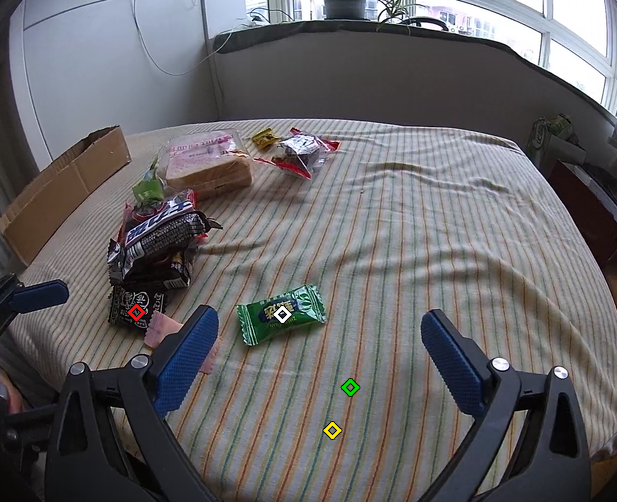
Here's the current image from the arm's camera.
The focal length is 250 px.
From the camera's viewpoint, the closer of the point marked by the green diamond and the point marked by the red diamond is the point marked by the green diamond.
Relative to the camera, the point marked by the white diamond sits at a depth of 12.8 centimetres.
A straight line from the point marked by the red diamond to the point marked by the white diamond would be 9.3 centimetres long.
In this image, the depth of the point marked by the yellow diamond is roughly 9.3 centimetres.
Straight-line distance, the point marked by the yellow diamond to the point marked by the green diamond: 2.3 centimetres.
